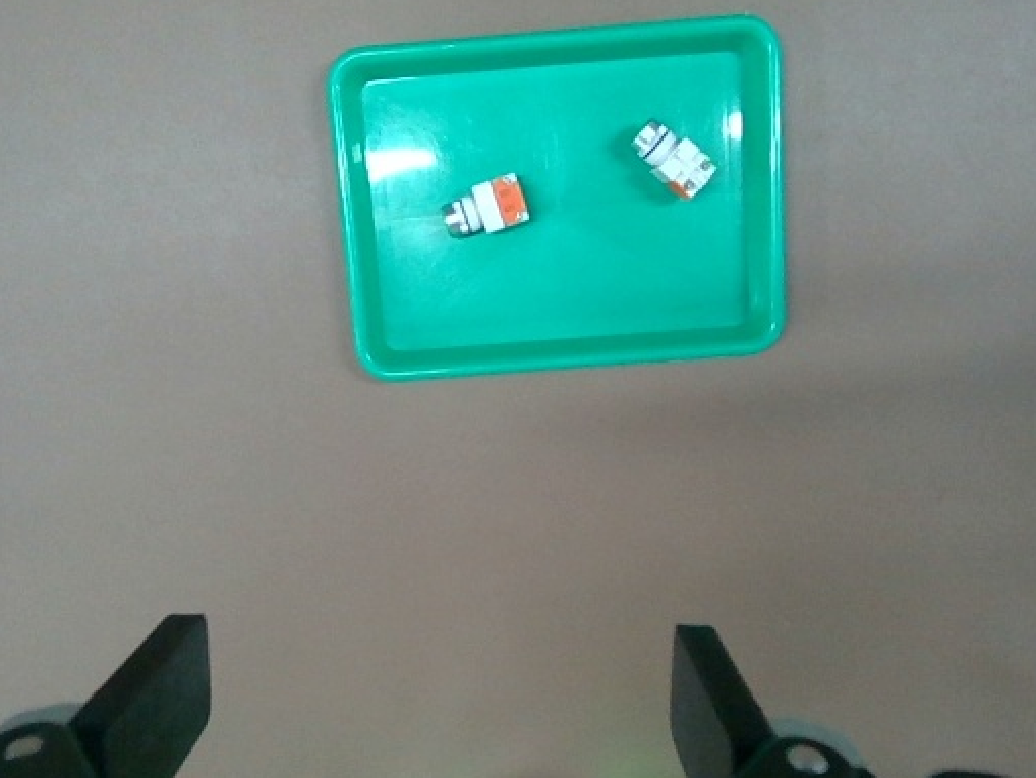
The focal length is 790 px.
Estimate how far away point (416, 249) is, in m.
0.63
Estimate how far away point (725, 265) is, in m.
0.63
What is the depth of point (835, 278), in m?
0.63
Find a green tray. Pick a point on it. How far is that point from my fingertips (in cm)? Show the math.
Where the fingertips would meet: pixel (441, 671), depth ~ 16.4 cm
Green tray: pixel (621, 273), depth ~ 63.1 cm
Forward = object depth - fingertip depth = 63.1 - 16.4 = 46.7 cm
Right of the fingertips ~ 11.5 cm
Down from the fingertips ~ -14.2 cm
Total distance = sqrt(forward**2 + right**2 + down**2) = sqrt(46.7**2 + 11.5**2 + (-14.2)**2) = 50.1 cm
